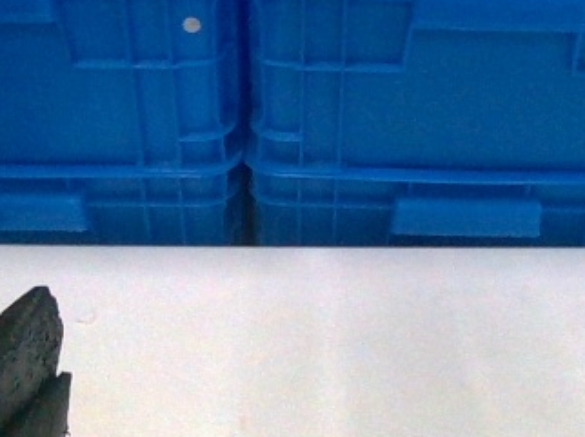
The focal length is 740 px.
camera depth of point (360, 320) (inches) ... 18.5
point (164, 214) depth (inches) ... 20.9
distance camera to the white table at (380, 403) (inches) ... 16.4
